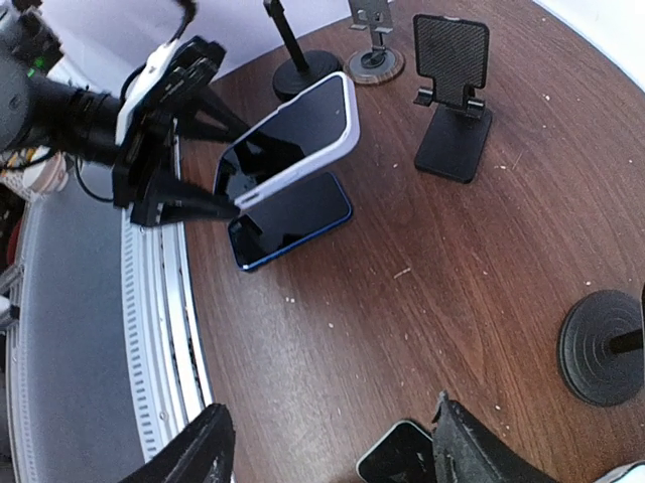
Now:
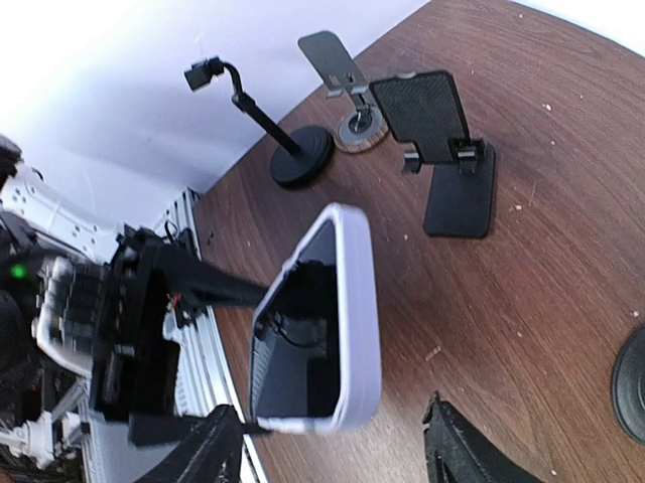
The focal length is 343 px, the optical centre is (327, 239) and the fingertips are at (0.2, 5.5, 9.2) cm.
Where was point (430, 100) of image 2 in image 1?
[463, 45]
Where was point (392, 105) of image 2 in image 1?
[428, 39]
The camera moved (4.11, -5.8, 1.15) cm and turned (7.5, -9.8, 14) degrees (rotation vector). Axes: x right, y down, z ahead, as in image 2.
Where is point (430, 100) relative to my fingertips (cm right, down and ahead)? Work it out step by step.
In image 1: (463, 45)
Lens distortion: too large to triangulate
Depth ~ 23.7 cm
Right of the camera ~ 7.8 cm
Down from the camera ~ -10.5 cm
From the fingertips = (right, down, depth) - fingertips = (7.8, -10.5, 23.7) - (0.2, 5.5, 9.2) = (7.6, -16.0, 14.5) cm
Between the fingers? no
